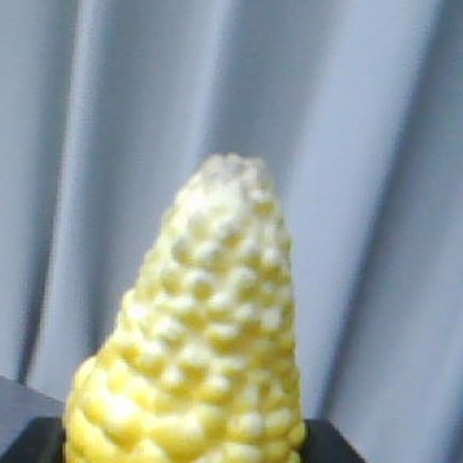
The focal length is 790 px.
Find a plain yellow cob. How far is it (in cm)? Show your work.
Location: (185, 425)
Edges: (63, 419), (304, 428)
Size in the image = √((304 - 63)² + (428 - 419)²) = 241 px
True size ≈ 3.3 cm
Distance from the camera = focal length × true size / size in the image = 790 × 3.3 / 241 = 10.8 cm
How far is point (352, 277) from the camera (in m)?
0.667
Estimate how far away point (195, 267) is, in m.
0.100
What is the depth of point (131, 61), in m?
0.705
